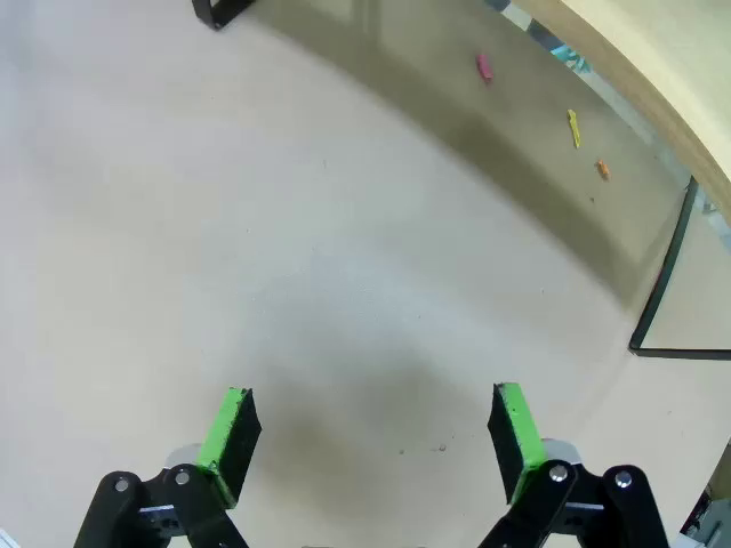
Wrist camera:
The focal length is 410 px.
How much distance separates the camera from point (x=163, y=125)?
24.3 centimeters
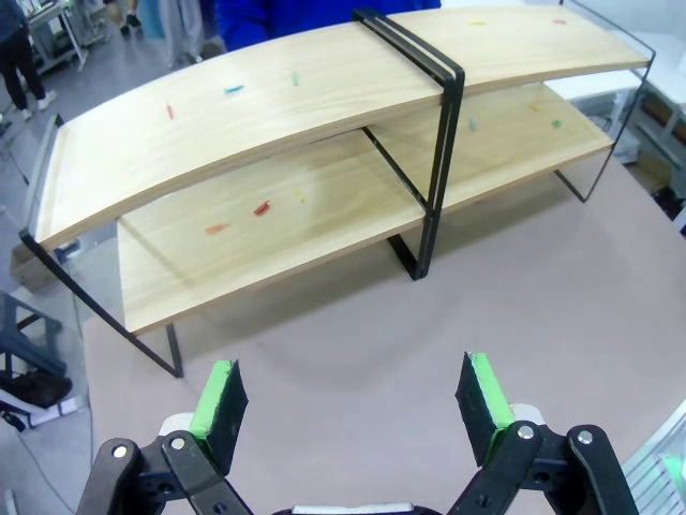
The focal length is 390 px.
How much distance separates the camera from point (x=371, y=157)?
54.9 centimeters
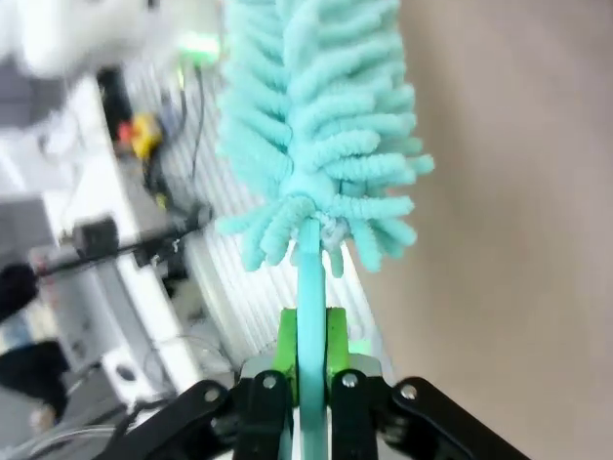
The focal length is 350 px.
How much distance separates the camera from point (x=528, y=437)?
36.3 centimeters
